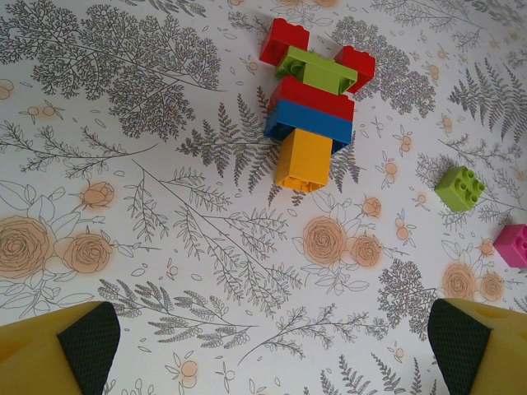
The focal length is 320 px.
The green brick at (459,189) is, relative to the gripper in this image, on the right.
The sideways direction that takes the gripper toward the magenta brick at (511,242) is right.
